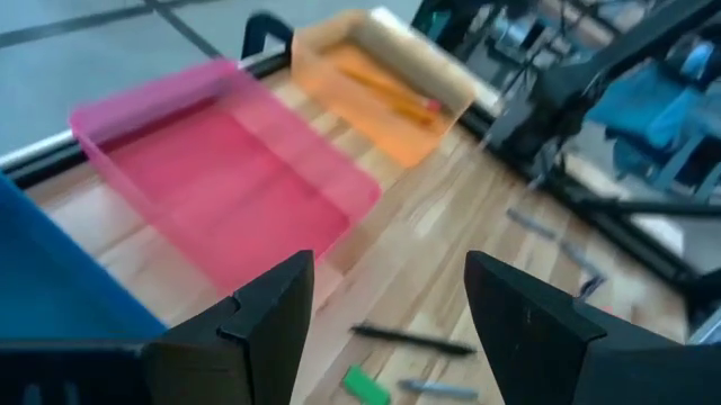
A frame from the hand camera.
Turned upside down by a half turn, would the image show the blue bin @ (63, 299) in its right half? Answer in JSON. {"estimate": "yes"}
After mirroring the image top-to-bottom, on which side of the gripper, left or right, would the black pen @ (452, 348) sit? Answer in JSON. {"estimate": "right"}
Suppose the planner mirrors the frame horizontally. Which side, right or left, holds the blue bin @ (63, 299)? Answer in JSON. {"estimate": "right"}
